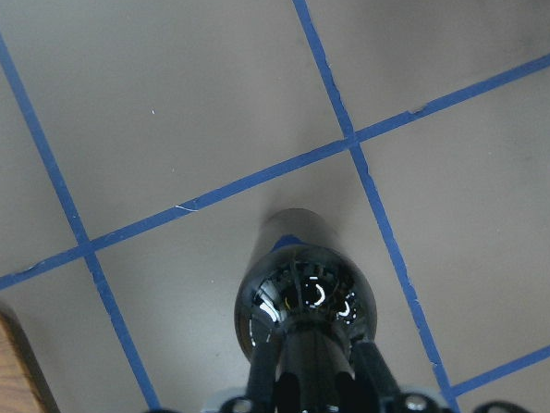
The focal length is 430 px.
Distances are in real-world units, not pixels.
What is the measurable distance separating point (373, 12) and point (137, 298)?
1.027ft

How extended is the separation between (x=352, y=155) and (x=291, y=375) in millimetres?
256

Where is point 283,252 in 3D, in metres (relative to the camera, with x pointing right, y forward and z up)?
(0.004, 0.209, -0.022)

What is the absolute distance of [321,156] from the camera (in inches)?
14.24

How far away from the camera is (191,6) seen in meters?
0.354

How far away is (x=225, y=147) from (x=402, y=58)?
0.167 m

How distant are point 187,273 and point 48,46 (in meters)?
0.219

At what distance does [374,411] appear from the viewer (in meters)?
0.123

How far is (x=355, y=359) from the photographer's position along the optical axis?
14.8 centimetres

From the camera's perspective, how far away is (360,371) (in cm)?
14.1

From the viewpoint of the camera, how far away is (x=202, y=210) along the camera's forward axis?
0.363 metres

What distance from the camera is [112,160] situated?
1.181 feet

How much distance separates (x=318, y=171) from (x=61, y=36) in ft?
0.784

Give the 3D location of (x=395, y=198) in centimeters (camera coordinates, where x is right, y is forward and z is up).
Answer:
(10.3, 36.4, 0.7)

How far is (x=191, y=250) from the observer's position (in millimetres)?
365

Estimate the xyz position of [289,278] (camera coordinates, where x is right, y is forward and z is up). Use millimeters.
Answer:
(7, 193, -32)

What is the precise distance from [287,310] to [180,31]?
26.9cm

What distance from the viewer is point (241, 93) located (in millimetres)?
358
